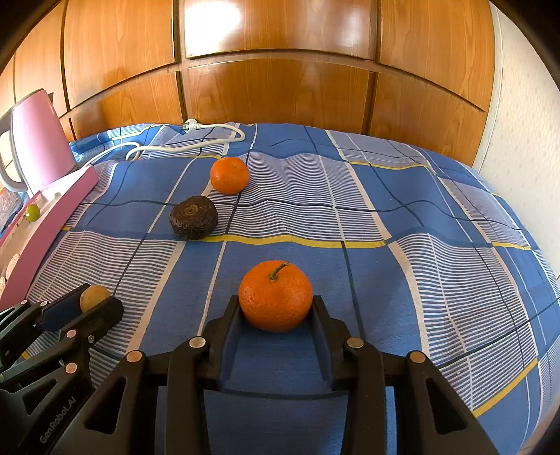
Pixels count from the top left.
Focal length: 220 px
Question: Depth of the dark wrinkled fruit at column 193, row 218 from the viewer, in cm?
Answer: 15.3 cm

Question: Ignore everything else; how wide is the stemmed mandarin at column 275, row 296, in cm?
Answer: 3.7 cm

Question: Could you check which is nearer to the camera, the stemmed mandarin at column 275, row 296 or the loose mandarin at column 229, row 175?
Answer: the stemmed mandarin

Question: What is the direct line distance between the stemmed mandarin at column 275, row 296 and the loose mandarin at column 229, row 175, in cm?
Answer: 13.8 cm

